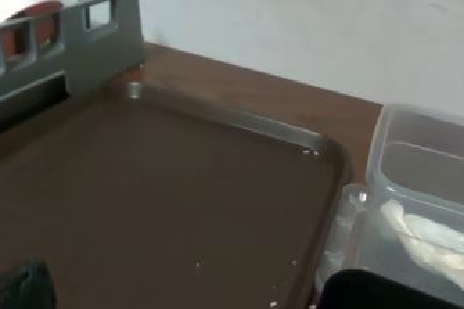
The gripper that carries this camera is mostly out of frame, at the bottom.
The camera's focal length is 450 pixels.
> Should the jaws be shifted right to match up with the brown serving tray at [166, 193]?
nope
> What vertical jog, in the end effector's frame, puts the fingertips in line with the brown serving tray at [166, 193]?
down 132 mm
